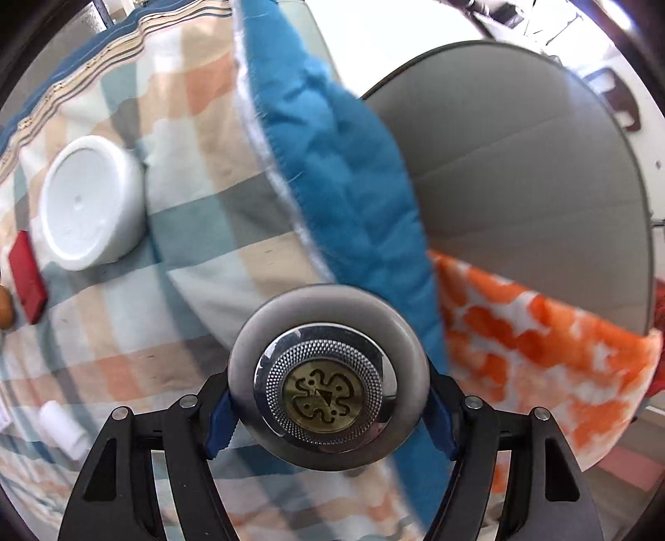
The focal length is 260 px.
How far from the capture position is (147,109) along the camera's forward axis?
2.61 inches

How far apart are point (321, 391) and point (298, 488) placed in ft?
0.315

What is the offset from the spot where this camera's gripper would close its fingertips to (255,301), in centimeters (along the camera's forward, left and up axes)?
(-3.6, 2.9, 2.9)

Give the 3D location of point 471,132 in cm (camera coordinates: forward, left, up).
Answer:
(11.4, -8.3, 8.8)

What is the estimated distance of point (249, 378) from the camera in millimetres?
76

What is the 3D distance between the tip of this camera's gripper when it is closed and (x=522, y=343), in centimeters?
12.4

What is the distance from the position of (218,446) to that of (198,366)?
4.8 centimetres

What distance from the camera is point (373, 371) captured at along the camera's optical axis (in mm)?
73

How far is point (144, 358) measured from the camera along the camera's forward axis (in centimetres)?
9.6

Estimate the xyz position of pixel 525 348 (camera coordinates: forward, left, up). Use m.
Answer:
(0.128, -0.128, -0.043)

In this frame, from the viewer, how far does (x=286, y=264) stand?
9.0 cm

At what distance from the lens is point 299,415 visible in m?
0.075

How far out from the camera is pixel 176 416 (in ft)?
0.200

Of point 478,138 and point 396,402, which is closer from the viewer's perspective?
point 396,402

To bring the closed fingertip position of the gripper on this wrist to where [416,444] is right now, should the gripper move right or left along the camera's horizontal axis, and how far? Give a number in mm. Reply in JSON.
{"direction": "right", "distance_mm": 46}

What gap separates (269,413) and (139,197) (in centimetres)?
8.9

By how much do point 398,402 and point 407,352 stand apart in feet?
0.055

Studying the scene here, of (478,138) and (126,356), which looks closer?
(126,356)

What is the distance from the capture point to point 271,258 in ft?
0.294

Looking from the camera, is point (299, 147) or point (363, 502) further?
point (363, 502)

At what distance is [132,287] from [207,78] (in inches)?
3.72

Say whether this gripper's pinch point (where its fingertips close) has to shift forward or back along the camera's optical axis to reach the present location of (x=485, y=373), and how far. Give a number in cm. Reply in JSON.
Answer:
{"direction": "forward", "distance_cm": 2.7}

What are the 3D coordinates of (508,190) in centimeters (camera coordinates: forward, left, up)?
(11.4, -10.3, 5.3)

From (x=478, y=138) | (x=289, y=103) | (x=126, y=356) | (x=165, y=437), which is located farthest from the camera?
(x=478, y=138)

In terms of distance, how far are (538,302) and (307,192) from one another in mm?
143

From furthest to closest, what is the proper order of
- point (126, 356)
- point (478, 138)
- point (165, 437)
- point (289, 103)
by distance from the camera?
point (478, 138), point (126, 356), point (289, 103), point (165, 437)

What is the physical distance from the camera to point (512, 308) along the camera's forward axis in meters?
0.131
